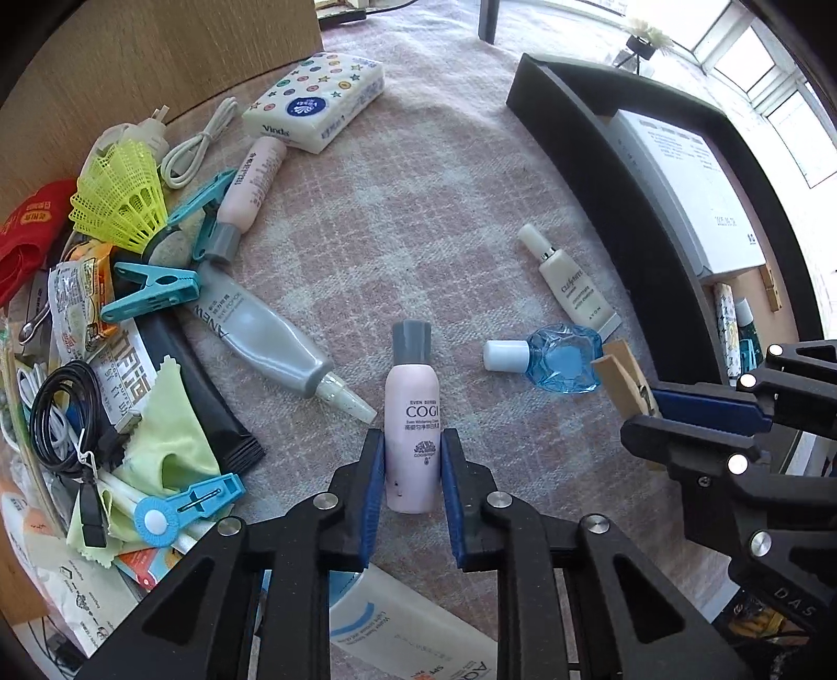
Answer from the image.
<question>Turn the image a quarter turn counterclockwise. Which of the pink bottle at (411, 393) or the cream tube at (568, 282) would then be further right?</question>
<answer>the pink bottle</answer>
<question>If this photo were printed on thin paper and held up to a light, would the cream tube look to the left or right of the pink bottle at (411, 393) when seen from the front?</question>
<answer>right</answer>
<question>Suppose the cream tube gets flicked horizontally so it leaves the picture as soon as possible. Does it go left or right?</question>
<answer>right</answer>
